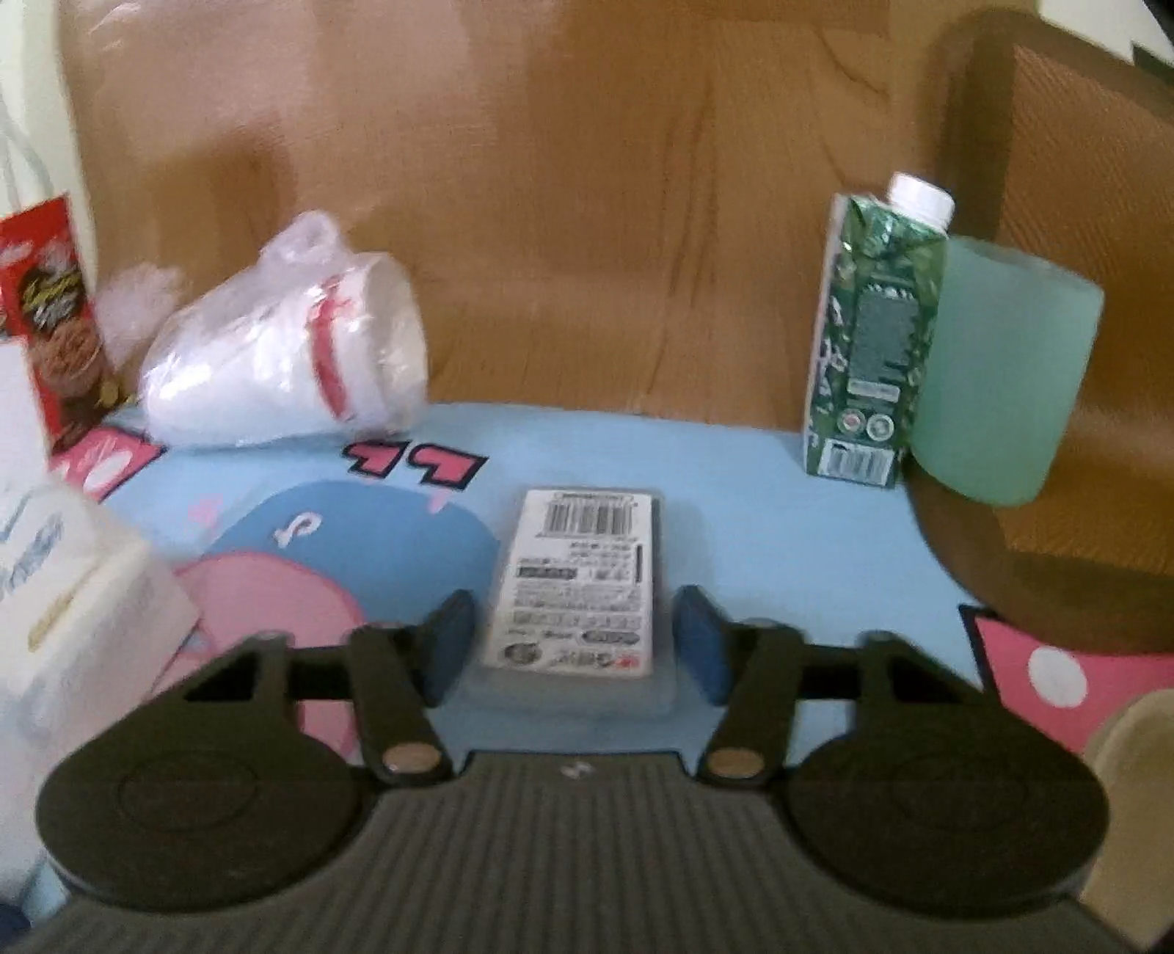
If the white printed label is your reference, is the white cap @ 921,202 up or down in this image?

Up.

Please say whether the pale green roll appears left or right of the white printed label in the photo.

Right.

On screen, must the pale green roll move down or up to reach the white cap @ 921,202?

Up.

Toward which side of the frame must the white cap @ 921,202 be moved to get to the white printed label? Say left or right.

Left.

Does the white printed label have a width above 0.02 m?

Yes.

